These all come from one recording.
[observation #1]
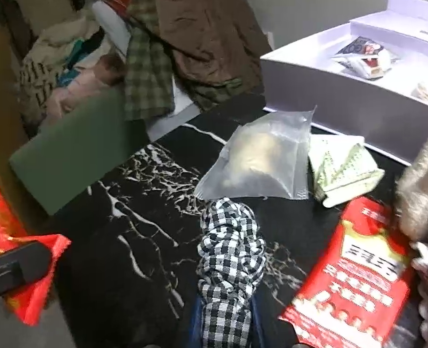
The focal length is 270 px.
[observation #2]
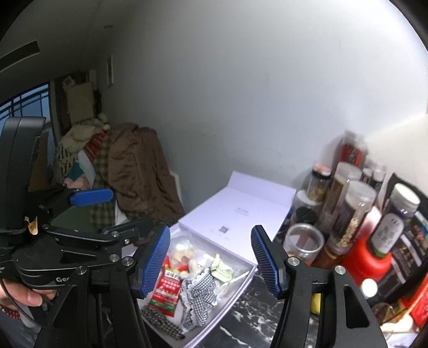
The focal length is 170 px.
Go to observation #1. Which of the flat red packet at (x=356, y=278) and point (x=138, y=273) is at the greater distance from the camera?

Point (x=138, y=273)

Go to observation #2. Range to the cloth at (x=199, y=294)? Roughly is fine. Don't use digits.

Twenty-three centimetres

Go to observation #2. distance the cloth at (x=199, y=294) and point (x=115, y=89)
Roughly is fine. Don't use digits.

One hundred ninety centimetres

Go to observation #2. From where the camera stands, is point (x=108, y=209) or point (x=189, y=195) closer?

Point (x=108, y=209)

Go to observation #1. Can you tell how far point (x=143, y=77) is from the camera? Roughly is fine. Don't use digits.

Sixty-seven centimetres

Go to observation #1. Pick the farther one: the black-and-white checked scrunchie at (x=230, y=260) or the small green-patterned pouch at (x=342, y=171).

The small green-patterned pouch

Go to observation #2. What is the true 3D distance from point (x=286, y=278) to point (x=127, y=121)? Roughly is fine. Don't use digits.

One hundred sixty centimetres

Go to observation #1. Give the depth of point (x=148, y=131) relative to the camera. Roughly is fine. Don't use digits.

Seventy-seven centimetres

